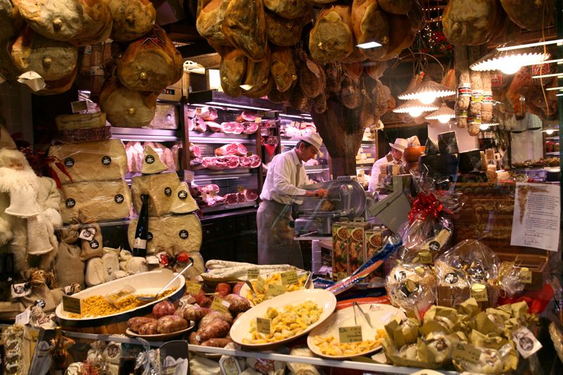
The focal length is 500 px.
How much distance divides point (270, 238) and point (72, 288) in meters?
2.50

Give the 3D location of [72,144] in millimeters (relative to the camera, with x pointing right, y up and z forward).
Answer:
(-1339, 275, 3203)

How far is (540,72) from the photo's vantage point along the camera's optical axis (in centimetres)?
218

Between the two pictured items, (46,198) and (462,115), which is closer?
(46,198)

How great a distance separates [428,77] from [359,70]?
217cm

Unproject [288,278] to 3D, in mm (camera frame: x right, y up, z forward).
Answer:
(35, -433, 2363)

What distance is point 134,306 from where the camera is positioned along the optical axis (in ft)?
7.72

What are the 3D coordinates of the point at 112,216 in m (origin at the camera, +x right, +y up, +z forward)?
(-1.09, -0.19, 3.22)

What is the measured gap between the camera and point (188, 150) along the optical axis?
5.66 meters

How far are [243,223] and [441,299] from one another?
14.9ft

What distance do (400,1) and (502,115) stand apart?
243 cm

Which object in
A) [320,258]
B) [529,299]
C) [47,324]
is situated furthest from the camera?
[320,258]

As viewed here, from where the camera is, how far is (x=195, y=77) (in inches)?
228

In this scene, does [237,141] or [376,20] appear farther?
[237,141]

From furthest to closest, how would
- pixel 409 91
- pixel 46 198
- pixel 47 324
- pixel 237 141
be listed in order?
pixel 237 141 > pixel 409 91 > pixel 46 198 > pixel 47 324

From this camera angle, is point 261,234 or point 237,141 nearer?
point 261,234

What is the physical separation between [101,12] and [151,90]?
584 mm

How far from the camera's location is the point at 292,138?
733 centimetres

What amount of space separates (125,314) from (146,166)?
49.3 inches

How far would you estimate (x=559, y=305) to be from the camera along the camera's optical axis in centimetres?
165

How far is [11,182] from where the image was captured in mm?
2654

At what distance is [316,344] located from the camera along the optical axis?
6.05ft

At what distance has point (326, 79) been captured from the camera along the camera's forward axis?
3520 mm
